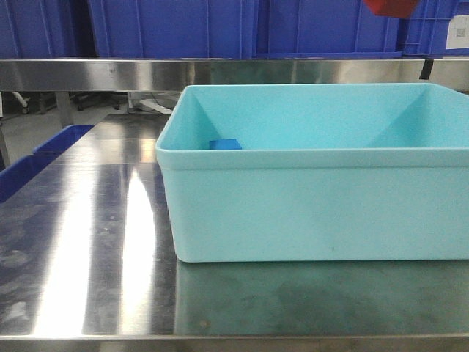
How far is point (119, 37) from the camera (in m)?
0.741
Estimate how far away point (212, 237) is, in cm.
27.9
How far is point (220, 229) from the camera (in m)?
0.276
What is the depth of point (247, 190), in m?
0.262
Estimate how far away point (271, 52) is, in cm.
83.9
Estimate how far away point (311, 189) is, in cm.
26.2
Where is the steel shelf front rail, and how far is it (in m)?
(98, 75), 0.686 m
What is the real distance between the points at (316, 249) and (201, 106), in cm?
26.1
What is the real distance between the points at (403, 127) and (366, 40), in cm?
44.6
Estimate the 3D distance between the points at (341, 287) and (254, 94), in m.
0.267
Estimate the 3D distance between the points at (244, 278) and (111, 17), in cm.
64.3
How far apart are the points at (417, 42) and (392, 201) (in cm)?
75.1
